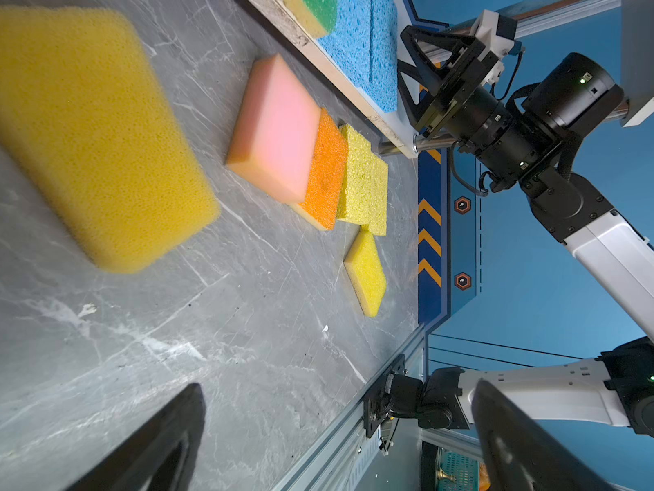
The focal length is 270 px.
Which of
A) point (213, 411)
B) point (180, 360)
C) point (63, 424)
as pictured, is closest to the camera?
point (63, 424)

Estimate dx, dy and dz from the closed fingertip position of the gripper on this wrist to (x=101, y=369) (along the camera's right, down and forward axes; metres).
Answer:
(-0.130, 0.016, 0.067)

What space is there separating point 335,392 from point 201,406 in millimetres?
323

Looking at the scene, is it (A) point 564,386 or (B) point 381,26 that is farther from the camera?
(A) point 564,386

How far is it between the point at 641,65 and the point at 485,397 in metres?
0.440

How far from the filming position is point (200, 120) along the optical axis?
20.9cm

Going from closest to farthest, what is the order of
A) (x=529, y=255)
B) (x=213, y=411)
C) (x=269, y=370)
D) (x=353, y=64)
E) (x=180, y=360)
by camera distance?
1. (x=180, y=360)
2. (x=213, y=411)
3. (x=353, y=64)
4. (x=269, y=370)
5. (x=529, y=255)

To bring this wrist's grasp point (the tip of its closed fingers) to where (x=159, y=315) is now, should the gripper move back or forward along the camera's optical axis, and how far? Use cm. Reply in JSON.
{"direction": "forward", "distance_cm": 9.3}

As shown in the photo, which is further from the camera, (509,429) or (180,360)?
(180,360)

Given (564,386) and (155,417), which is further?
(564,386)

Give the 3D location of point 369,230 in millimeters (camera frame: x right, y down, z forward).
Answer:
(68, -23, 433)

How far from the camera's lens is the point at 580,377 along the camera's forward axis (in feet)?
1.168

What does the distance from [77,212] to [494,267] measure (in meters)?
0.807

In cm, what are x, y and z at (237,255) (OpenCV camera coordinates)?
(-7.6, 0.8, 24.0)

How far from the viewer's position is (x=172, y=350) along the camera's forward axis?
0.195 metres

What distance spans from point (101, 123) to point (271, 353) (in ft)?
0.705

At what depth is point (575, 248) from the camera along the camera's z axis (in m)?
0.295

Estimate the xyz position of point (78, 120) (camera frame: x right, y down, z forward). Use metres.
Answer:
(-0.114, -0.054, 0.131)

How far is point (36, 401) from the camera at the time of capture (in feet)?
0.464

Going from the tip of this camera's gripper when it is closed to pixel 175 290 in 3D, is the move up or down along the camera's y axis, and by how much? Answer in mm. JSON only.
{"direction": "up", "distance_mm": 21}

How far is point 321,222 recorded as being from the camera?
1.036 feet

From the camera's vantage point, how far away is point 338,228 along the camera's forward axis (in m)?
0.382

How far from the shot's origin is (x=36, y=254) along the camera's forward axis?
0.139 m

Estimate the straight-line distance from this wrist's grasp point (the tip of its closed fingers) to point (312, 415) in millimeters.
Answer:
282

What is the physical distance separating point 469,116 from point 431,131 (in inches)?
2.17

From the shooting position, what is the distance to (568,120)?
0.272 meters

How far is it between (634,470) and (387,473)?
57.3 cm
